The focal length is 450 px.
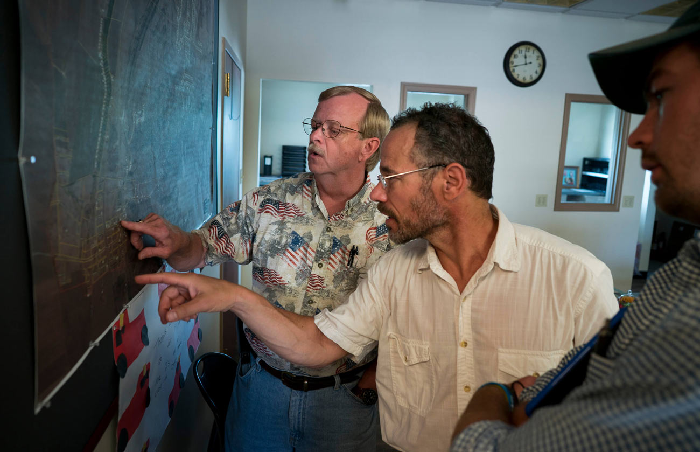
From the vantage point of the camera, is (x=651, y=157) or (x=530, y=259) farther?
(x=530, y=259)

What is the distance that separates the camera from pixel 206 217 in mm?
1909

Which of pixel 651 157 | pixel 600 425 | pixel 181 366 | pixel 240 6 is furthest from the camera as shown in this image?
pixel 240 6

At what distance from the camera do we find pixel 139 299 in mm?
1052

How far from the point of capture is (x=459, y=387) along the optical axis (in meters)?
1.08

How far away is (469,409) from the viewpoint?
665 mm

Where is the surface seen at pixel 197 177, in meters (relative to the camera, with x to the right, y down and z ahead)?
(-0.56, -0.18, 1.67)

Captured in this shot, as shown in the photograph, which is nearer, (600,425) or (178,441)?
(600,425)

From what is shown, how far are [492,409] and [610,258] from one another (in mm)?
5016

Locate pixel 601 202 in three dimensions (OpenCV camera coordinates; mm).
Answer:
(2704, -249, 4863)

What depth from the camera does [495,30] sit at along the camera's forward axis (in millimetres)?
4348

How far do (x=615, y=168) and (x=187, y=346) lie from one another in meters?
4.77

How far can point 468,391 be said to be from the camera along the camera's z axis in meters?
1.07

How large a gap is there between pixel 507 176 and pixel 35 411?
4526mm

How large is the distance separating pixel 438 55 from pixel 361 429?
12.2 ft

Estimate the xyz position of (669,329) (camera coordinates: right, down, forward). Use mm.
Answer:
(285, 92, 404)

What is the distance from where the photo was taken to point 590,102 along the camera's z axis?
464cm

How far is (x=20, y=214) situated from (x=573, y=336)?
42.5 inches

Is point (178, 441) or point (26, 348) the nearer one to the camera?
point (26, 348)

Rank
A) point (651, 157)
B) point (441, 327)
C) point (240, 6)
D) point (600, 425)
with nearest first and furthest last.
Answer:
point (600, 425)
point (651, 157)
point (441, 327)
point (240, 6)

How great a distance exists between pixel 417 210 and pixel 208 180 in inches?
43.6

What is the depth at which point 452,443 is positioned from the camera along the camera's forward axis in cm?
59

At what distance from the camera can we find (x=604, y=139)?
5902mm
